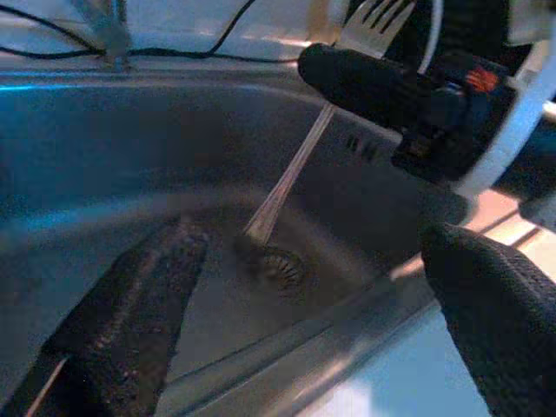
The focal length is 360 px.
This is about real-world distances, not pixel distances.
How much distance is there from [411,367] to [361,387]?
25 mm

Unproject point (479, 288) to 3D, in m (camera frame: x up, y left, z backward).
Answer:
(-0.017, -0.043, -0.076)

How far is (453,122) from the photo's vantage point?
0.434 ft

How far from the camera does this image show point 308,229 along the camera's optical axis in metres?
0.509

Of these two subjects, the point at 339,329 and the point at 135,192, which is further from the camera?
the point at 135,192

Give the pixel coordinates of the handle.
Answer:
(291, 169)

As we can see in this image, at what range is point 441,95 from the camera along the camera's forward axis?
0.431 feet

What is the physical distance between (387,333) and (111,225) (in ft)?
1.258

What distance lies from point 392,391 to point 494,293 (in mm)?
85

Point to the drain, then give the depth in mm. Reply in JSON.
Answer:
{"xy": [284, 266], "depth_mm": 466}

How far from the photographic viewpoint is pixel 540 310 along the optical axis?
0.062 meters

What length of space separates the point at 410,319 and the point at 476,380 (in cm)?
9.6

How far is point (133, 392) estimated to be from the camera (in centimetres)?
6.2

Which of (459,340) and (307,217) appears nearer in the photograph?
(459,340)

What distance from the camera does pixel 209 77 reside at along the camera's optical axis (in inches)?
17.95

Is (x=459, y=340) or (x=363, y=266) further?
(x=363, y=266)

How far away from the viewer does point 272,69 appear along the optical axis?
1.778 ft

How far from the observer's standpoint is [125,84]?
387 mm

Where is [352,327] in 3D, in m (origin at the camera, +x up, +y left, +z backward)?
(-0.053, -0.032, -0.158)
